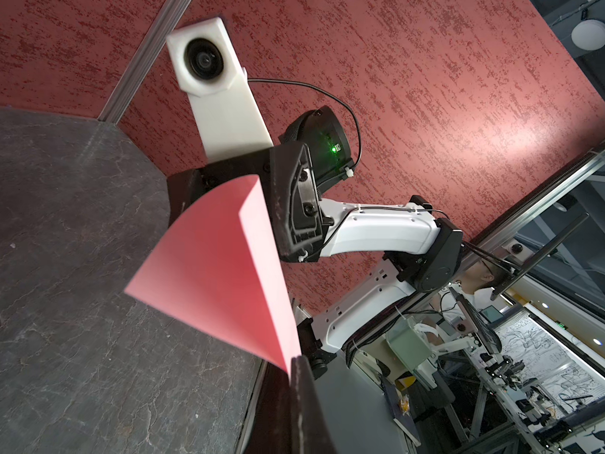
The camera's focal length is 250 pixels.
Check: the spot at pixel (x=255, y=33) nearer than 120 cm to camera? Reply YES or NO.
YES
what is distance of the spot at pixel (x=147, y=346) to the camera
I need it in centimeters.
38.7 cm
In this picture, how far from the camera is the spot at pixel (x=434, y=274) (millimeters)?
404 mm
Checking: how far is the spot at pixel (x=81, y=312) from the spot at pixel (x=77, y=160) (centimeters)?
35.2 cm
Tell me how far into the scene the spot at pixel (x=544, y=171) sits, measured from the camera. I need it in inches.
27.8 in
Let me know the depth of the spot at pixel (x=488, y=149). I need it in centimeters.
70.2 cm
